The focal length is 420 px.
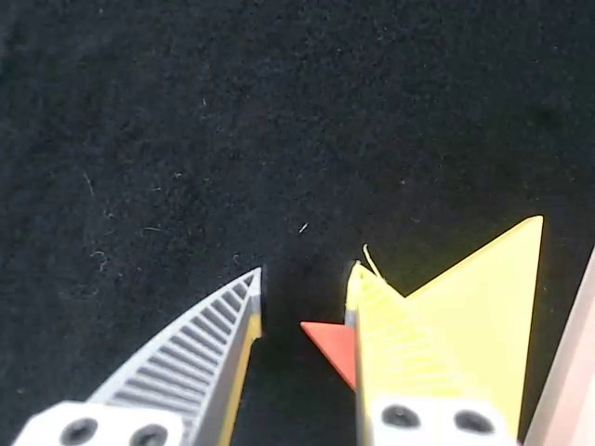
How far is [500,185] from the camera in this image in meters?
0.159

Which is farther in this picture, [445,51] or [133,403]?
[445,51]

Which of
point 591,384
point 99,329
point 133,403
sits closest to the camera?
point 133,403

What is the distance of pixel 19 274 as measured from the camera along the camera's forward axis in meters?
0.135

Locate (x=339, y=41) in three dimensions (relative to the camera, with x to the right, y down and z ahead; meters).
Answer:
(0.019, -0.065, 0.156)

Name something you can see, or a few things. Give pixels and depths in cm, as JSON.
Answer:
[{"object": "yellow triangle", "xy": [484, 315], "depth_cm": 14.6}]

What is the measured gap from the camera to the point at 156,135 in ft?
0.471

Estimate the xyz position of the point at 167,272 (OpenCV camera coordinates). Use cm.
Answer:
(-3.9, 1.8, 14.0)

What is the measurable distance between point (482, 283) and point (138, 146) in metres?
0.127

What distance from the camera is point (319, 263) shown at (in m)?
0.147

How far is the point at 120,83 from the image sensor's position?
0.472ft

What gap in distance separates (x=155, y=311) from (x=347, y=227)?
7.1cm

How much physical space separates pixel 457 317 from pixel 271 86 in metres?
0.101

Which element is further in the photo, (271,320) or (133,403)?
(271,320)

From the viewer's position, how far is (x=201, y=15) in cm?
15.0

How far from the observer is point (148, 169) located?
14.2cm

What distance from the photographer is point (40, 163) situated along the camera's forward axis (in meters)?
0.138

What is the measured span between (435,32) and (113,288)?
14.7cm
